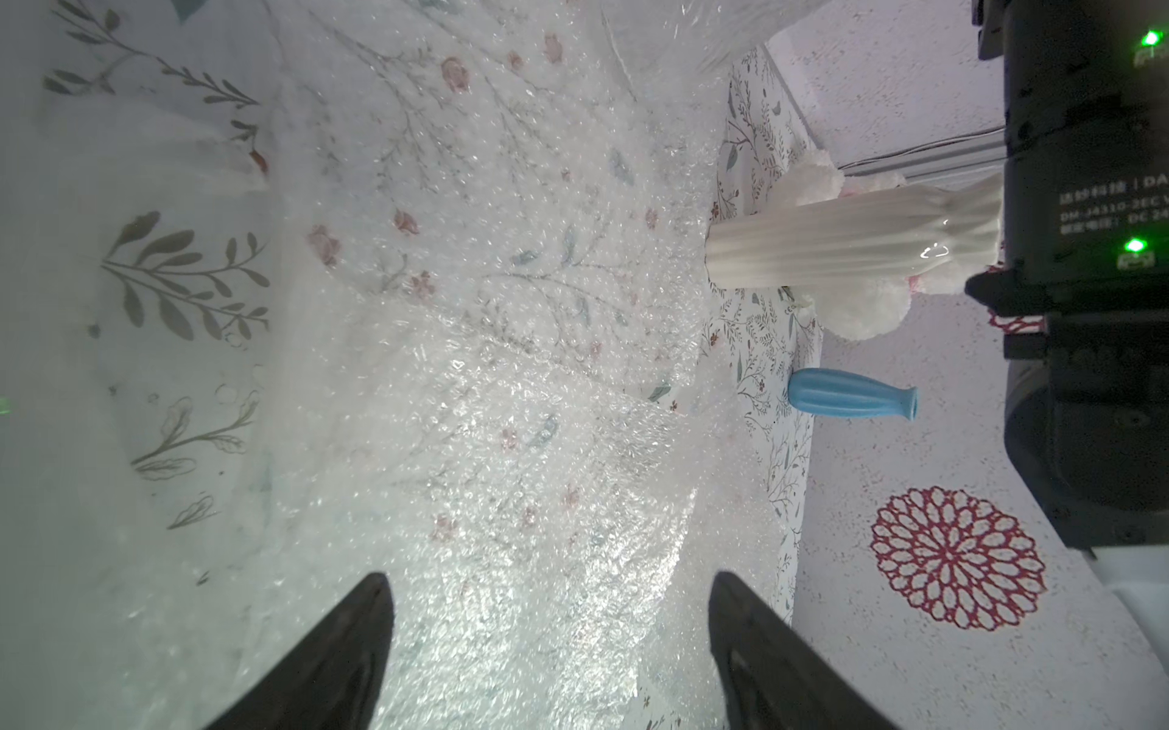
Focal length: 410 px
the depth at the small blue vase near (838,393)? 50.5 cm
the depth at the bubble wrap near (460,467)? 20.3 cm
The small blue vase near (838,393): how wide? 5.1 cm
